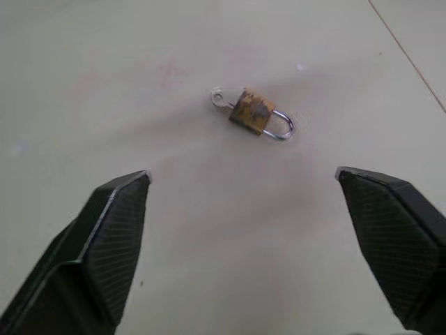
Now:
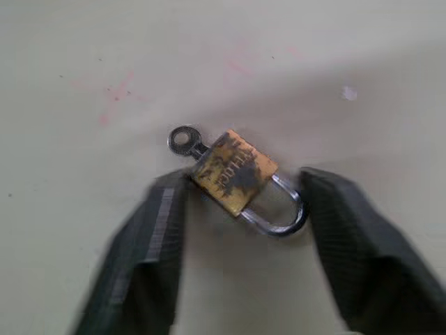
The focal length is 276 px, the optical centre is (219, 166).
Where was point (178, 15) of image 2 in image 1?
[190, 31]
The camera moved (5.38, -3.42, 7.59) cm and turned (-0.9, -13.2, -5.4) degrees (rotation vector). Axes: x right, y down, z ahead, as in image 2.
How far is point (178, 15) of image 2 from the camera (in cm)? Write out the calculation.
In image 1: (190, 31)
Lens distortion: small
Without the rotation = (190, 31) rotated by (0.9, 13.2, 5.4) degrees = (267, 25)
Parallax in x = 267 - 178 = 89 px
Pixels from centre = 267 - 219 = 48 px
Depth = (focal length * move right - pixels from centre * move ahead) / parallax = (276 * 5.38 - 48 * 7.59) / 89 = (1484.88 - 364.32) / 89 = 1120.56 / 89 = 12.6 cm
